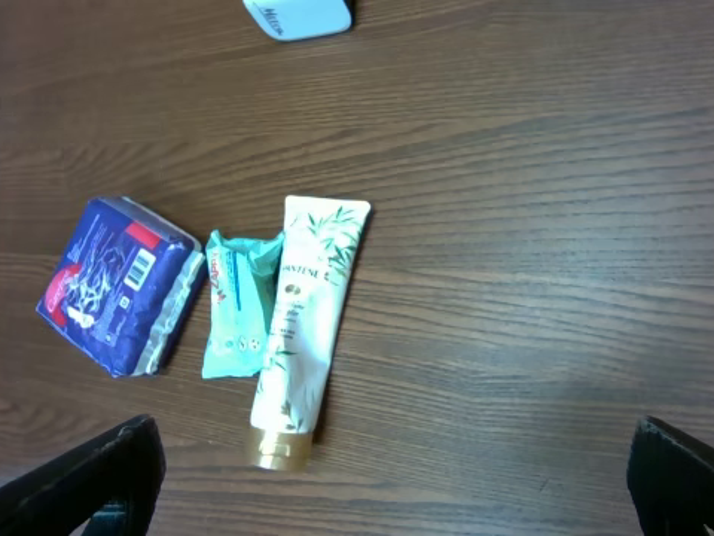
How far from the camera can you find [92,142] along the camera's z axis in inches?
21.99

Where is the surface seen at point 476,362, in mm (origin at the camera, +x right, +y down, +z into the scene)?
(89, 70, 351)

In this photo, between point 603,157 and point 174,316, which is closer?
point 603,157

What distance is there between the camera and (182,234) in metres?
0.439

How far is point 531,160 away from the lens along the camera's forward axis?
354mm

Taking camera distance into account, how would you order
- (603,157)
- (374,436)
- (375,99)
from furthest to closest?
(375,99) → (374,436) → (603,157)

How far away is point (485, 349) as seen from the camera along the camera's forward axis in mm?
350

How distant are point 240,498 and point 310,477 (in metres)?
0.071

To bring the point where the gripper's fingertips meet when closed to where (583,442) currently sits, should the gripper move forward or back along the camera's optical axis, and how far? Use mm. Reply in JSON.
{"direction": "forward", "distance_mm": 220}

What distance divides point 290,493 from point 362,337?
0.466 ft

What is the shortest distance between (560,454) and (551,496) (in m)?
0.029

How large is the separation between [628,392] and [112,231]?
434 millimetres

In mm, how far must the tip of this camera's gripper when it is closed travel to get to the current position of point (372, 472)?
305

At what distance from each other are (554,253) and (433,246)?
91 mm

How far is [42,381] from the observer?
0.537 meters

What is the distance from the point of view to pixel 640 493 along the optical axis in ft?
0.287

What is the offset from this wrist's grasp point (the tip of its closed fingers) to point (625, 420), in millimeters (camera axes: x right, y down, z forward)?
(171, 67, 211)

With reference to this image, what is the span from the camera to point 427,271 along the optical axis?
37.6cm

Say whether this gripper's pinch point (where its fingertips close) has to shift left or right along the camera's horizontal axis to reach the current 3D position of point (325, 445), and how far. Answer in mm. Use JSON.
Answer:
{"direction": "left", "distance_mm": 32}

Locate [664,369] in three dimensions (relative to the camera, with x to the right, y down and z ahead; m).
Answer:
(0.201, 0.067, 0.300)

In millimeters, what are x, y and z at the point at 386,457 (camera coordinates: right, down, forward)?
(23, 146, 370)

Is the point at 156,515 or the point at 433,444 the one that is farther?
the point at 156,515

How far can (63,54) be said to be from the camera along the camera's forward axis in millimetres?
602

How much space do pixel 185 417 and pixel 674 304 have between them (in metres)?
0.412

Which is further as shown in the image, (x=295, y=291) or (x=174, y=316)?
(x=174, y=316)

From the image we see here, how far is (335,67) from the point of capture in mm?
438

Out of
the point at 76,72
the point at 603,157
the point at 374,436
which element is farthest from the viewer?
the point at 76,72
